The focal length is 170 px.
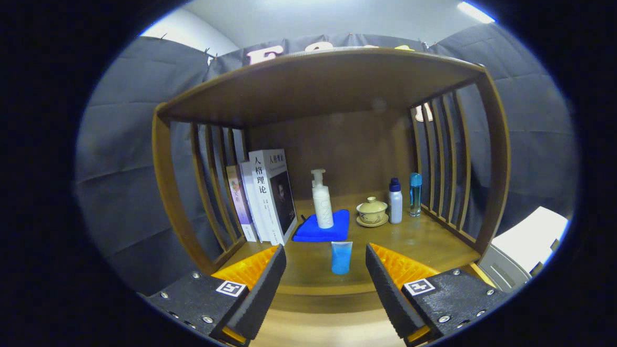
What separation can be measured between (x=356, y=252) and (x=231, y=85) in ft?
1.368

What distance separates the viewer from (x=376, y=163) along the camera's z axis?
501 mm

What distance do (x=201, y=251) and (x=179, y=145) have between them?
2.504ft

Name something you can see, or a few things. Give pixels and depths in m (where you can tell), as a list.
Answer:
- cabinet (306,278): 0.260 m
- white pump bottle (322,198): 0.424 m
- slim blue bottle (415,194): 0.408 m
- dark cap (395,185): 0.393 m
- small translucent blue tube (341,257)
- wooden countertop (420,241): 0.293 m

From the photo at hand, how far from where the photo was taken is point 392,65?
17.4 cm

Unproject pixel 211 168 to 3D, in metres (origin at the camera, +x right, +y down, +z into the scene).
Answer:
(-0.221, -0.013, 0.346)

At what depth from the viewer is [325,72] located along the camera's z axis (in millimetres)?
205

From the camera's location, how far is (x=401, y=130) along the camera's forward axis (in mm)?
470

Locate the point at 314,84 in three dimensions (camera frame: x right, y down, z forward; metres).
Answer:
(0.007, -0.168, 0.249)

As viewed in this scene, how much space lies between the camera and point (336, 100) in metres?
0.354

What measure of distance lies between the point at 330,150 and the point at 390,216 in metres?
0.282

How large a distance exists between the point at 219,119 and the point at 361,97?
1.085 ft

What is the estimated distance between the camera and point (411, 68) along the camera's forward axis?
174mm

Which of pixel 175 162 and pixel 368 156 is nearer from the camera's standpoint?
pixel 368 156

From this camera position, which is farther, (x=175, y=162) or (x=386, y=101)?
(x=175, y=162)

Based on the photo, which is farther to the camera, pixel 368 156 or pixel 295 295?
pixel 368 156

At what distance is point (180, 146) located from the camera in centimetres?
73.3

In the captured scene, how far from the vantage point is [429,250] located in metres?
0.250
